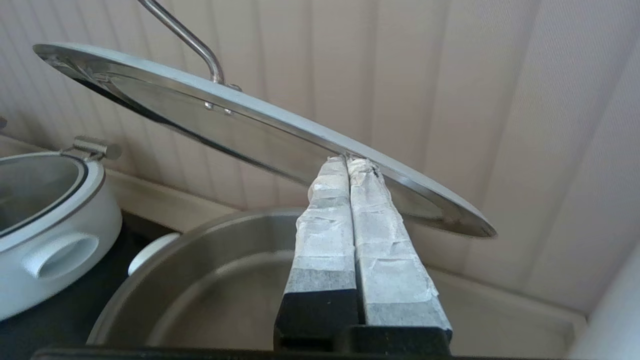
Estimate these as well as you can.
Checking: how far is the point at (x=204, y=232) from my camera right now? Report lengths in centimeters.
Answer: Looks like 41.6 centimeters.
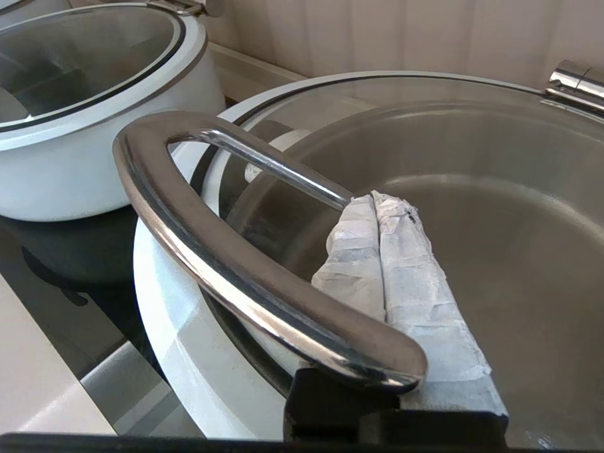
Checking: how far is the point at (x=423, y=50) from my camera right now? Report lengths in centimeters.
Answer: Looks like 42.4 centimeters.
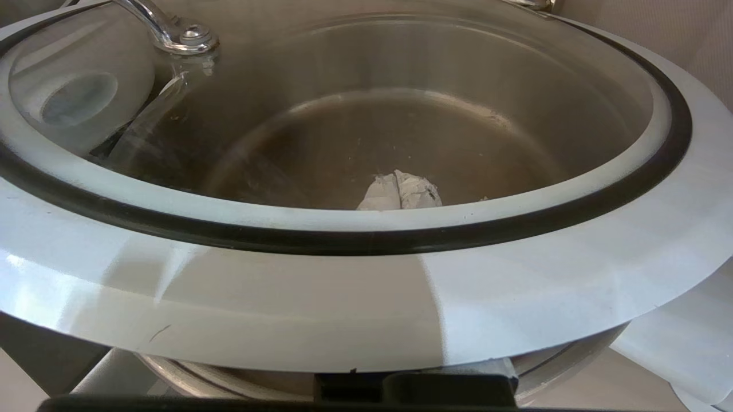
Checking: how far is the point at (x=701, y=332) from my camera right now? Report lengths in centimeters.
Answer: Looks like 15.3 centimeters.
